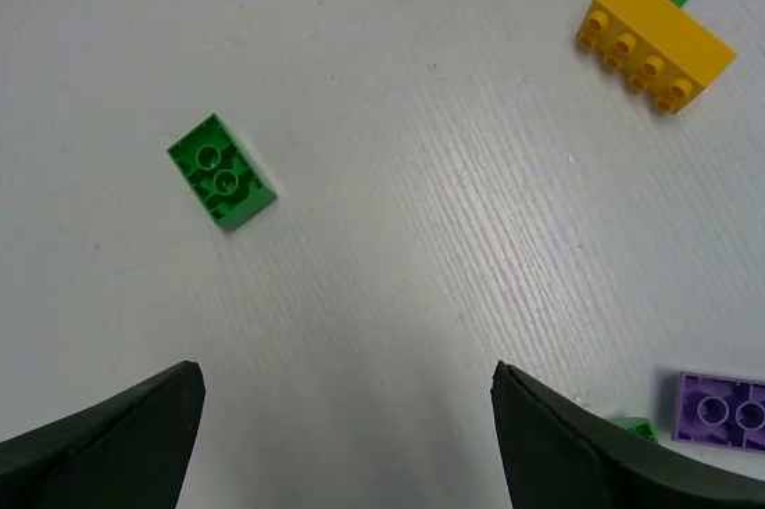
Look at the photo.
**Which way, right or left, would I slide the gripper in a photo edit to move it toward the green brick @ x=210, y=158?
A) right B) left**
B) left

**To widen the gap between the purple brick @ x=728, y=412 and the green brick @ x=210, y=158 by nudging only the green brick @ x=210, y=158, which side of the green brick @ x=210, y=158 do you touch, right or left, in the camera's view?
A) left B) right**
B) right

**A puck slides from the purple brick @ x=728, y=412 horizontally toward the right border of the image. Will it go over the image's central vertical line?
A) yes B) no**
B) no

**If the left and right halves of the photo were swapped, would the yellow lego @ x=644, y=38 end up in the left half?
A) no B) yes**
B) yes

